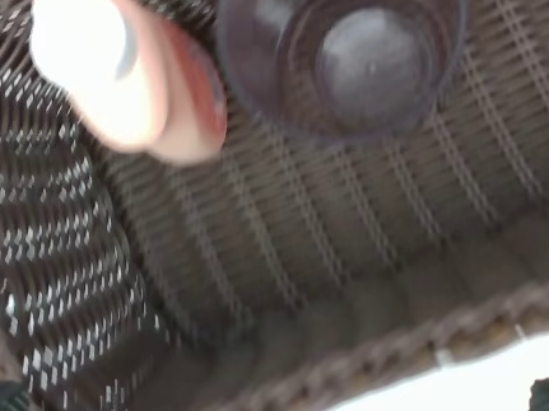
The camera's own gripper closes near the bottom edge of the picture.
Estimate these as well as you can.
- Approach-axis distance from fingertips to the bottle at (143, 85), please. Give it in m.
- 0.141 meters.
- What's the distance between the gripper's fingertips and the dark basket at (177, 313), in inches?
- It's 8.5 inches.
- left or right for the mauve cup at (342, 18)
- Easy: right.
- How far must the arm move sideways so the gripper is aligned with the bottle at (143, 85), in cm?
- Approximately 3.9 centimeters to the left.
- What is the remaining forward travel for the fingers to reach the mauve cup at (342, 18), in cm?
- 22.5 centimeters forward.
